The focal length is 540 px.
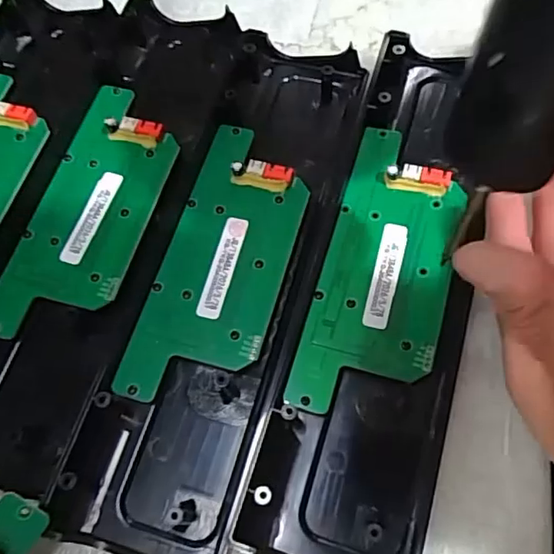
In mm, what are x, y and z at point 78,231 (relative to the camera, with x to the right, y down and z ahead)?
(-91, -21, 252)

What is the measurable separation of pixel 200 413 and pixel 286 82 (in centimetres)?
17.5

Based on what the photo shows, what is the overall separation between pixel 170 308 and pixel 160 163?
0.246ft

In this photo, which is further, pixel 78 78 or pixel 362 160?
pixel 78 78

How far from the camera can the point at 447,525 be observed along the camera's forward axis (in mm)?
204

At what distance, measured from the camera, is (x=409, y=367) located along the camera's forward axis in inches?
8.55

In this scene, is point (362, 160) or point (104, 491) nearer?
point (104, 491)

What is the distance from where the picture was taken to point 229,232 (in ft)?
0.811

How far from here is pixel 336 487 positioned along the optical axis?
0.210 m

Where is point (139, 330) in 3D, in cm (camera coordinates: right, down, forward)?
(-5.8, 2.2, 23.1)

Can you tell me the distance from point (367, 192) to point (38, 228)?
0.507ft

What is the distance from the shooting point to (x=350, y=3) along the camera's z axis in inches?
12.27

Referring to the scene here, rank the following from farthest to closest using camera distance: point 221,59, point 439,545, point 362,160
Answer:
point 221,59
point 362,160
point 439,545

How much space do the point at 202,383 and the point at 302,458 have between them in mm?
52

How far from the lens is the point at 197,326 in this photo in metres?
0.231

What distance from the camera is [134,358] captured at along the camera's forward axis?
8.95 inches

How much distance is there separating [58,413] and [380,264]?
15.0cm

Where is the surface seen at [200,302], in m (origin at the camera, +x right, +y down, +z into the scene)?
(-0.033, 0.011, 0.234)

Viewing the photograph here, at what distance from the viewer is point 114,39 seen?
0.297 meters

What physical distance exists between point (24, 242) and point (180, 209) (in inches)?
2.89

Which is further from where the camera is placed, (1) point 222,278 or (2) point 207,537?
(1) point 222,278

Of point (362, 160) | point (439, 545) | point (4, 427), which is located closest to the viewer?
point (439, 545)

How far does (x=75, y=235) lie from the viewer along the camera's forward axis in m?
0.251
